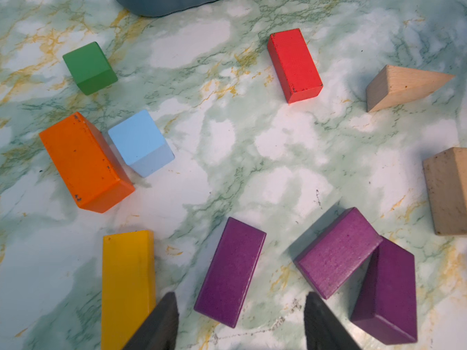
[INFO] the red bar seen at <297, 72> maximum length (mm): 62
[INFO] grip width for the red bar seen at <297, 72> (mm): 33
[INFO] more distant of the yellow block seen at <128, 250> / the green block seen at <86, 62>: green block
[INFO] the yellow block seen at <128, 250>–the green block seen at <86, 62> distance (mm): 147
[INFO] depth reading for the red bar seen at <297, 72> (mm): 199
